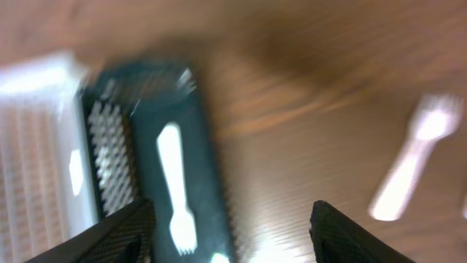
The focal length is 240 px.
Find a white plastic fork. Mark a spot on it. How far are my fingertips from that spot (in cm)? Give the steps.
Where the fingertips would meet: at (230, 217), depth ≈ 9.5 cm
White plastic fork: at (438, 113), depth ≈ 27.5 cm
Ahead = object depth - fingertip depth = 27.5 - 9.5 = 18.0 cm
Right of the fingertips ≈ 24.3 cm
Down from the fingertips ≈ -5.5 cm
Distance = √(ahead² + right² + down²) = √(18.0² + 24.3² + (-5.5)²) = 30.7 cm
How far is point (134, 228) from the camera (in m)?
0.085
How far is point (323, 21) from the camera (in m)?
0.303
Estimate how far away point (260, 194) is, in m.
0.300
